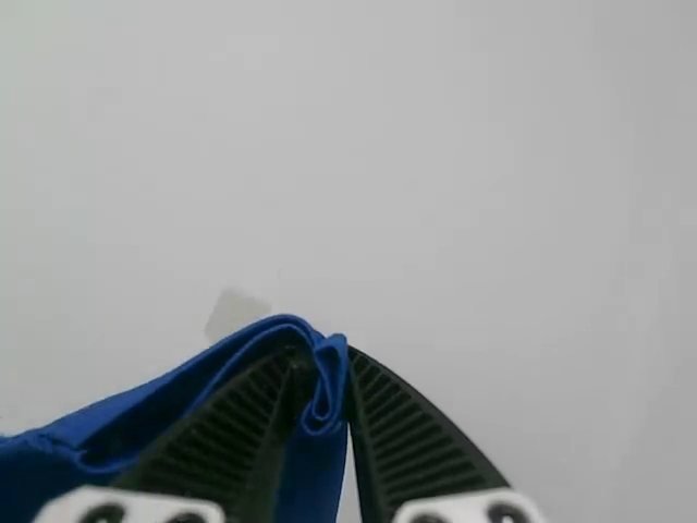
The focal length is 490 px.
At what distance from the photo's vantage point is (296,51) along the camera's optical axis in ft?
1.371

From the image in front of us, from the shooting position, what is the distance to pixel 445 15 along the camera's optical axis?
0.426 m

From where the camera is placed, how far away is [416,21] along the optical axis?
424mm

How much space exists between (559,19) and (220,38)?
0.293 metres

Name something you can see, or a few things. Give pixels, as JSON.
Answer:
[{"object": "pale wall", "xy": [457, 165]}]

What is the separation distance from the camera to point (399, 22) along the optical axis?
424 mm

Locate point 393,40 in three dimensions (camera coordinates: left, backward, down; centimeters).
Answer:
(-3.0, -42.3, -19.0)

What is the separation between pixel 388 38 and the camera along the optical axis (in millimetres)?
423

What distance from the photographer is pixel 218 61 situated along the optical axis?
414mm

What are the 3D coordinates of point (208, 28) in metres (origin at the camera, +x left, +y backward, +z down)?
(0.126, -0.414, -0.196)

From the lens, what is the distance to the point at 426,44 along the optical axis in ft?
1.392

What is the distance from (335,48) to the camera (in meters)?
0.420
